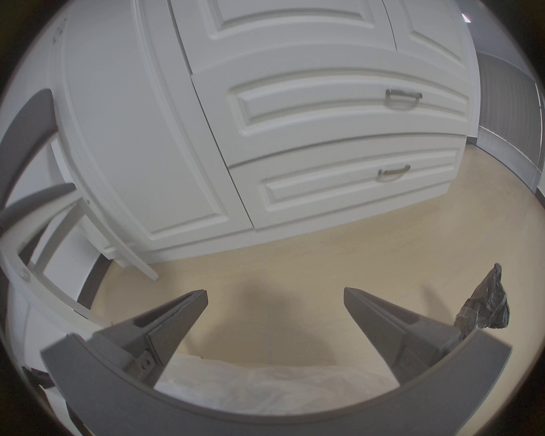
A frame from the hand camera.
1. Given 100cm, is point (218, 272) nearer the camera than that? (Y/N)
Y
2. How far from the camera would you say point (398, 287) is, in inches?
10.0in
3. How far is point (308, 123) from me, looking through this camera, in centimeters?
23.6cm
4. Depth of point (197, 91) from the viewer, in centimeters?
18.3cm
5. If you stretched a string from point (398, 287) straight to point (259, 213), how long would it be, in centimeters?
38.2cm
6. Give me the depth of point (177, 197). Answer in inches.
12.5in
